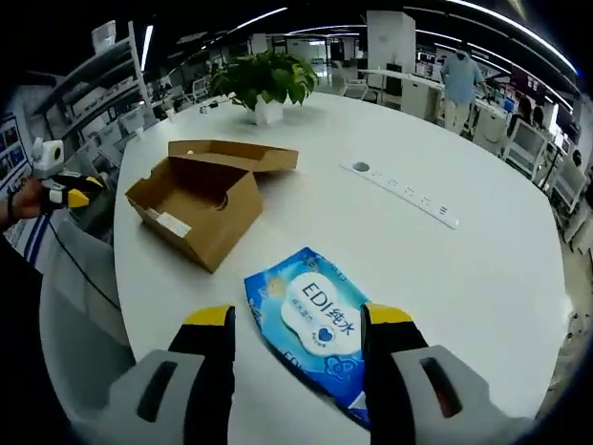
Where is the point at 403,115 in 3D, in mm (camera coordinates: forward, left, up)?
(715, -478, 478)

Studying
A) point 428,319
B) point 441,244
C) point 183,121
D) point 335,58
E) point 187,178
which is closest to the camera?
point 428,319

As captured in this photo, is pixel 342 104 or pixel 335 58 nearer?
pixel 342 104

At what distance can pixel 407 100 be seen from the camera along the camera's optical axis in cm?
222.5

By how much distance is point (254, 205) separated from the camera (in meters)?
0.343

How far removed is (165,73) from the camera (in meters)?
3.477

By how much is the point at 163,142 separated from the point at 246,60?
2.006ft

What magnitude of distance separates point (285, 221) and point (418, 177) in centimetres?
33.1

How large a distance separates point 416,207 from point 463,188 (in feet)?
0.625

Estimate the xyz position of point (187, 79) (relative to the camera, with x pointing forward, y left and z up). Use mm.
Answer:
(3918, 3024, 3934)

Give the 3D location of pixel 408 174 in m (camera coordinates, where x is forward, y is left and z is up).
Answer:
(0.417, -0.266, 0.114)

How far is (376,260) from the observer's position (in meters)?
0.283

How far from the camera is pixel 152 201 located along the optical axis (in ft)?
1.332

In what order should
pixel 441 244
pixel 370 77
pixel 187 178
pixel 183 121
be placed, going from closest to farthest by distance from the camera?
pixel 441 244 → pixel 187 178 → pixel 183 121 → pixel 370 77

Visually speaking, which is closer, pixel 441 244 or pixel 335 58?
pixel 441 244

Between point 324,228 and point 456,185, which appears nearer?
point 324,228

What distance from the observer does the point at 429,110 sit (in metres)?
2.163

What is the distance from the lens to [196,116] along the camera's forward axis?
1016 mm

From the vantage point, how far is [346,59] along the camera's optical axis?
406.0cm

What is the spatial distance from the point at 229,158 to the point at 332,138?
0.997 ft

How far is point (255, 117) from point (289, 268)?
0.641 metres

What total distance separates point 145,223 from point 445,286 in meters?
0.620

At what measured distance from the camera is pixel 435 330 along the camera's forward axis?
0.193 m
